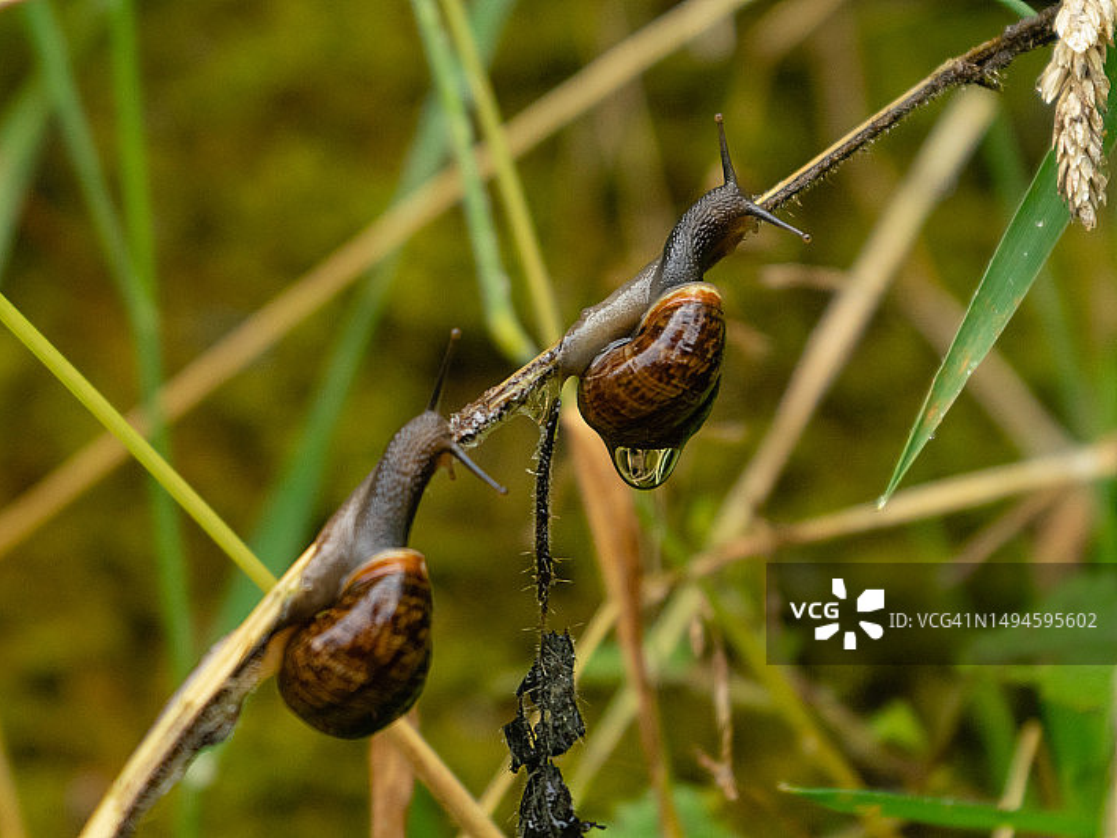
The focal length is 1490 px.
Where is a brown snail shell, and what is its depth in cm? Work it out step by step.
Location: (364, 650)
Edges: (315, 727), (420, 554)
Span in pixels = sqrt((420 - 315)**2 + (727 - 554)**2) = 202 px
True span ~ 1.9 cm
Depth = focal length * true span / span in pixels = 1490 * 1.9 / 202 = 14.0 cm
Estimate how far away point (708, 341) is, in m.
0.14
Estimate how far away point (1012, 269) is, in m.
0.15
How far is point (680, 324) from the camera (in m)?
0.15
